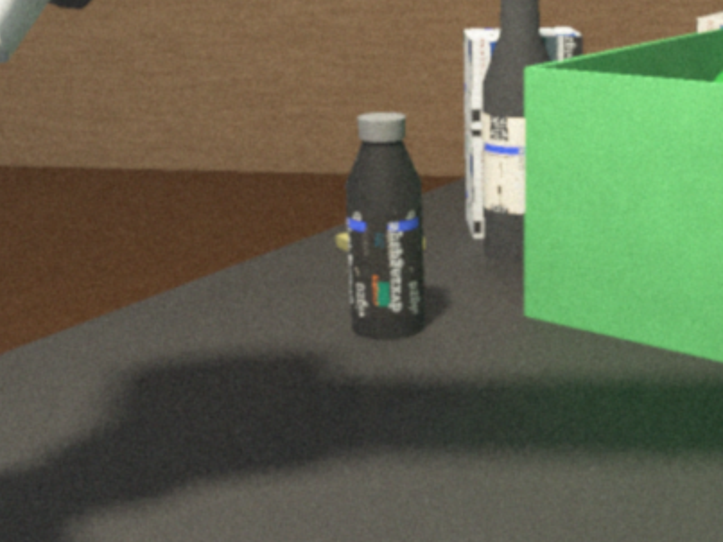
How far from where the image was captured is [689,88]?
25.78 inches

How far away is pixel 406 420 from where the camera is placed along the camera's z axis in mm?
631

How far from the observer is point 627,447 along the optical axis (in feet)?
1.921

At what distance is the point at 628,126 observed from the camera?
0.689 metres

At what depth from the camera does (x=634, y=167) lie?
693mm

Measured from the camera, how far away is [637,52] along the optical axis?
82.9 centimetres

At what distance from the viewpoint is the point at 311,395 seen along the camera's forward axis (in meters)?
0.670

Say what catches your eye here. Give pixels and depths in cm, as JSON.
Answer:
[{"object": "bottle", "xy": [384, 234], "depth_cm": 72.7}]
